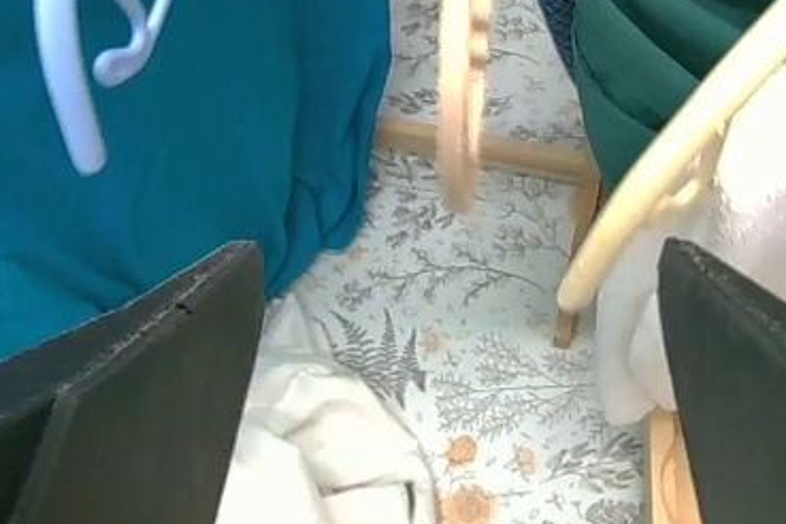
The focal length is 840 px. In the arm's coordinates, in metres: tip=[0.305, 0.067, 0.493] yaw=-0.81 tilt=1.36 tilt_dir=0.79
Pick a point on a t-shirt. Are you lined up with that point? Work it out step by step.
T-shirt: at (239, 137)
Spot straight below the gripper: (551, 508)
Gap right in the picture ≈ -0.169 m
Gap up in the picture ≈ 0.184 m
Picture right, in the arm's axes = (cos(yaw), sin(yaw)) = (cos(-0.81), sin(-0.81)) = (0.689, -0.724)
Picture up, in the arm's axes = (-sin(yaw), cos(yaw)) = (0.724, 0.689)
Move = gap right · picture right + gap up · picture up = -0.169 · (0.689, -0.724) + 0.184 · (0.724, 0.689) = (0.017, 0.249) m
Target = tip + move = (0.305, 0.067) + (0.017, 0.249) = (0.322, 0.316) m
Length of the move = √(0.017² + 0.249²) = 0.250 m
Lined up (within 0.02 m)? 0.250 ≥ 0.02, so no
